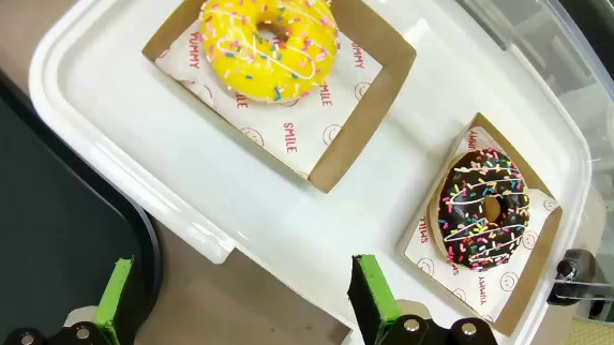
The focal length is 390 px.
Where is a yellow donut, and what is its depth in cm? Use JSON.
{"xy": [265, 70], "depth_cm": 22.9}
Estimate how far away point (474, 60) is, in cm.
31.2
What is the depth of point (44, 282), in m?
0.212
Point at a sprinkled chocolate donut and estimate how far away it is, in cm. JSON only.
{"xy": [481, 234], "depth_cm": 24.4}
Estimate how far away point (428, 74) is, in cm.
29.8
